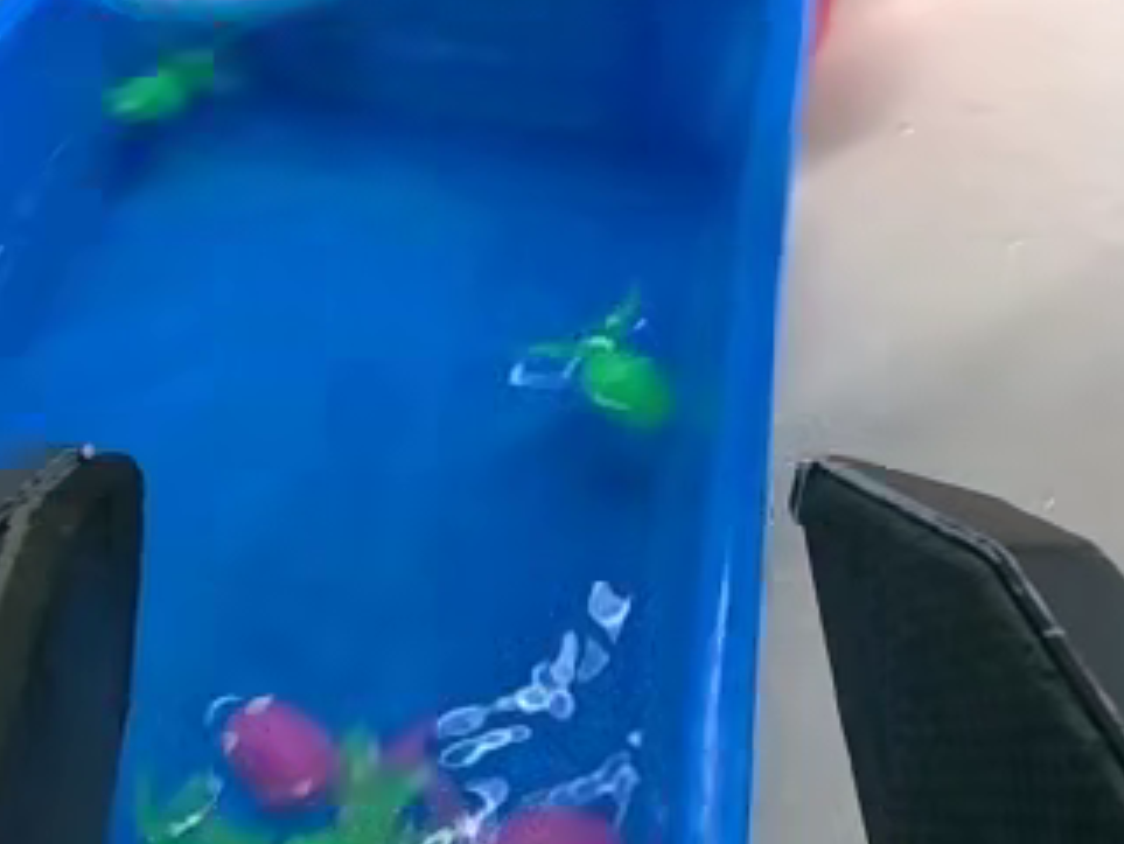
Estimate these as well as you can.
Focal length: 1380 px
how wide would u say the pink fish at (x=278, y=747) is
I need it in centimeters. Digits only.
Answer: 1.8
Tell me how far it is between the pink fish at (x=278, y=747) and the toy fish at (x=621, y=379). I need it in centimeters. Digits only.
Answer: 12.2
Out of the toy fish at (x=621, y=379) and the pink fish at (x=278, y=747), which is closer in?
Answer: pink fish
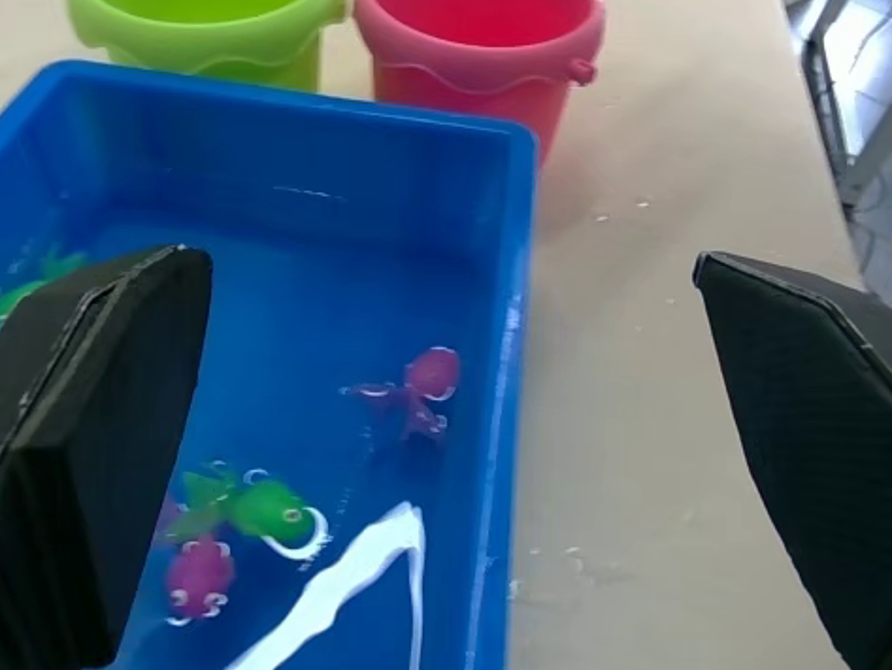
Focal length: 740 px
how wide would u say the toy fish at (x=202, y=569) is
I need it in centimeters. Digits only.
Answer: 1.8
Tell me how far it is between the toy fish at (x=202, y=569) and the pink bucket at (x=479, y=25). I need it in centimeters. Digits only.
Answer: 27.9
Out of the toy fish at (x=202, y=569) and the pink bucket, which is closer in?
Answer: toy fish
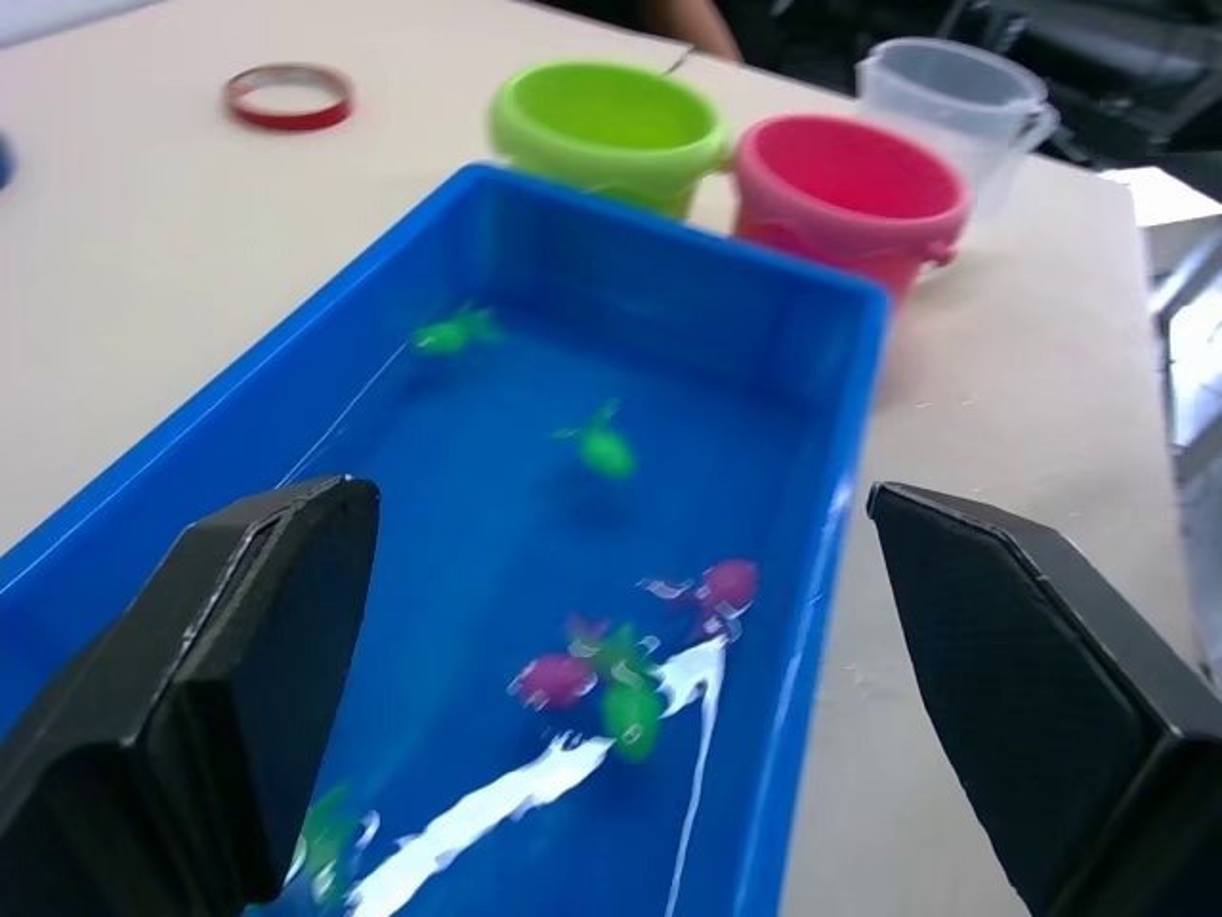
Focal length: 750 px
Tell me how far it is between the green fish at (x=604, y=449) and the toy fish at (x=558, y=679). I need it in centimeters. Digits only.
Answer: 10.0
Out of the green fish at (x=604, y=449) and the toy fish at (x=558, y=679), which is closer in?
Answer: toy fish
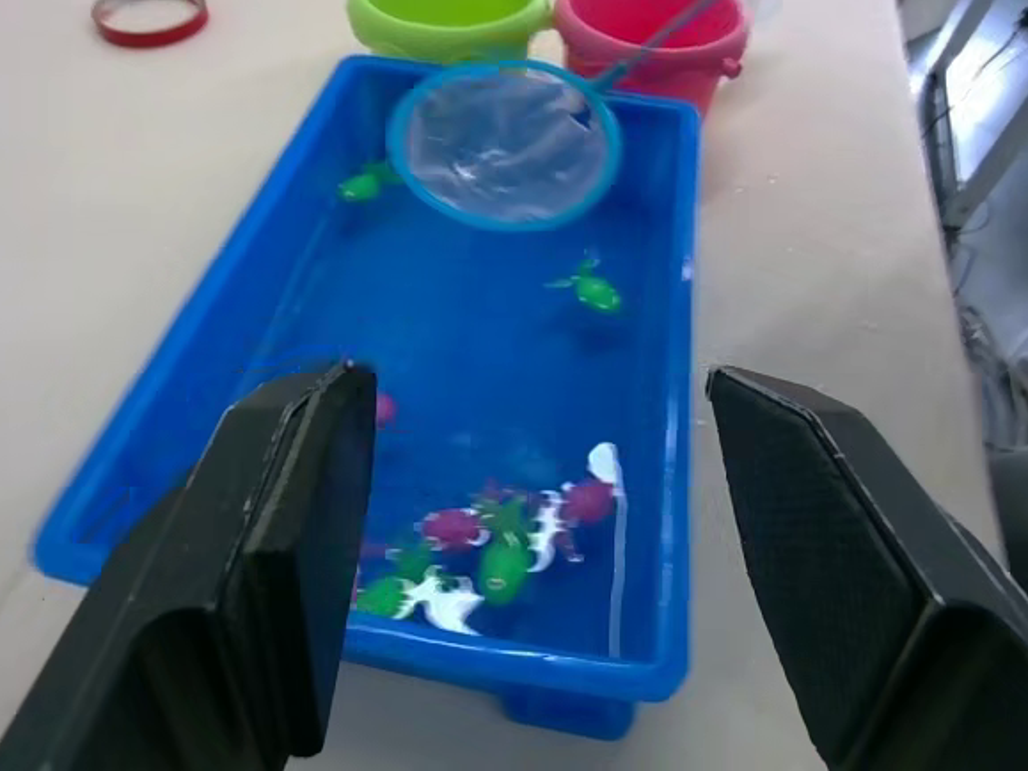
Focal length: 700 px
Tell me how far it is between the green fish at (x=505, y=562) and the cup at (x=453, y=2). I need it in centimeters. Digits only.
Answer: 35.5
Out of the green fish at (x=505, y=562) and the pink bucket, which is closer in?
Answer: green fish
